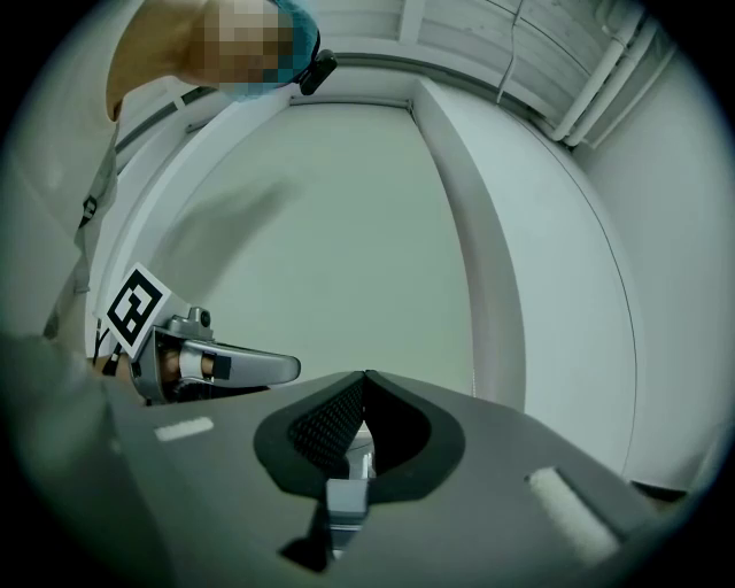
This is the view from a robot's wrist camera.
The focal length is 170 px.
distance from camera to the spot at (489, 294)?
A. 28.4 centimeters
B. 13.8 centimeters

A

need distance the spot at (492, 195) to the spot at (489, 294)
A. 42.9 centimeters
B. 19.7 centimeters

B

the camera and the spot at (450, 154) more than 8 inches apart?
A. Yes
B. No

A

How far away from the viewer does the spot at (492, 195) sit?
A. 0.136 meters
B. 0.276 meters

B

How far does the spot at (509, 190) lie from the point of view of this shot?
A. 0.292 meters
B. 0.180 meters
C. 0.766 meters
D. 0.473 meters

A

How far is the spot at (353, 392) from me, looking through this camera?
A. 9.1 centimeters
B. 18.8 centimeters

A

